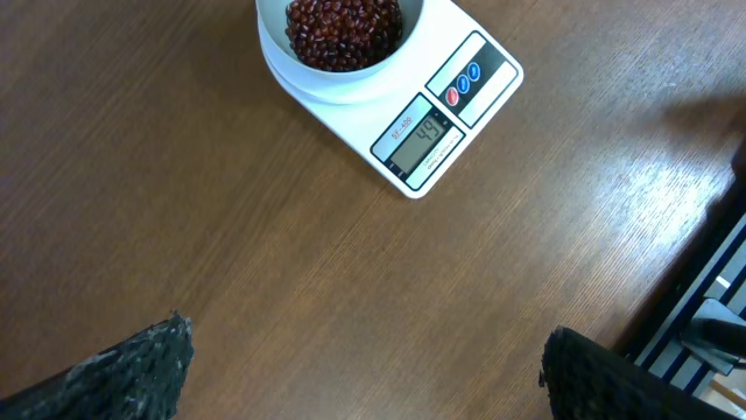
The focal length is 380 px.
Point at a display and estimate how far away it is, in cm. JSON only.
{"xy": [428, 132], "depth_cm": 32.9}
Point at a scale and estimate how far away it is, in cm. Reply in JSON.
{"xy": [408, 114], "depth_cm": 32.6}
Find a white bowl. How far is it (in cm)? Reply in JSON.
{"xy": [275, 28], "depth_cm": 28.6}
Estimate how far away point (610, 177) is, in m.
0.344
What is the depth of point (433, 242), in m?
0.343
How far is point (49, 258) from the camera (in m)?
0.347
